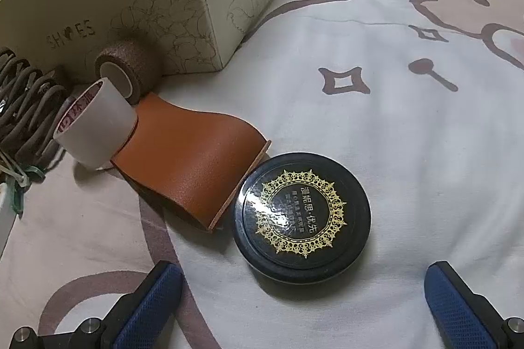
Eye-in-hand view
Input: After rotating the picture a whole turn, is the tan leather strip at 190,157 on the right or left of the tape roll at 99,121?
Output: right
Input: Which side of the tape roll at 99,121, left or right from the camera's view, is nearer to the tan leather strip at 190,157 for a hand to reach in?
Output: right
